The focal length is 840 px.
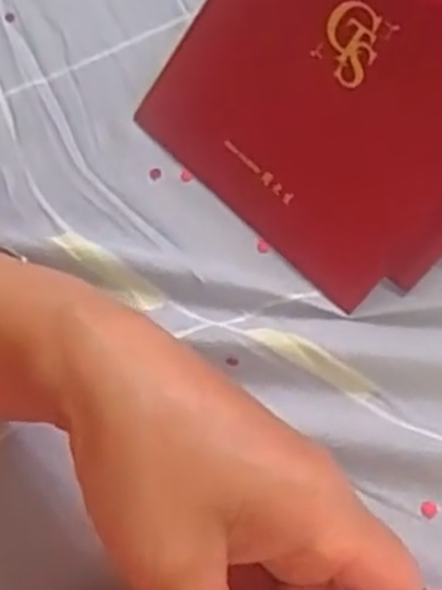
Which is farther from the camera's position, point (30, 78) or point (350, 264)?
point (30, 78)

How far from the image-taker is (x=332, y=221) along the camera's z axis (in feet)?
1.148

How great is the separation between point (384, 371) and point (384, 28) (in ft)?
0.447

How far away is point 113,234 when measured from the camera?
36.7 centimetres

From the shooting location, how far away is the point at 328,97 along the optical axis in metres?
0.344

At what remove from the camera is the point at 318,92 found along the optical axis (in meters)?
0.346

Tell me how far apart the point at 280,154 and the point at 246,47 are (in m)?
0.050

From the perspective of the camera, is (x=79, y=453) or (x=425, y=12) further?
(x=425, y=12)

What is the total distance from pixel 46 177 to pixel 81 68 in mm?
65

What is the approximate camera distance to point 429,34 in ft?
1.048

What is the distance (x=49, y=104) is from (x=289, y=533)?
25.7cm

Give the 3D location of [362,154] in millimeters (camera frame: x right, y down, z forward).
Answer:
(58, -57, 340)

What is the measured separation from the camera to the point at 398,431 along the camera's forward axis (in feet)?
1.069

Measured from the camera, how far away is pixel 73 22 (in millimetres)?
420

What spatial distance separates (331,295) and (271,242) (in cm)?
3.6

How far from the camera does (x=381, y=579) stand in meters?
0.235

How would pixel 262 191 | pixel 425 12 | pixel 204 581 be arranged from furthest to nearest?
1. pixel 262 191
2. pixel 425 12
3. pixel 204 581

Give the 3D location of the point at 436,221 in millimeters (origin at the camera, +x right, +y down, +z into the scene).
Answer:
(88, -30, 336)

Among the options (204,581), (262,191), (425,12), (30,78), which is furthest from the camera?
(30,78)

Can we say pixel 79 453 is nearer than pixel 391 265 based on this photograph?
Yes

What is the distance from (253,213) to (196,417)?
155 mm

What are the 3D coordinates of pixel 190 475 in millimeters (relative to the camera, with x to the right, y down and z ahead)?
(-8, 48, 224)

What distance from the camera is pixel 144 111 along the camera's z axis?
392mm
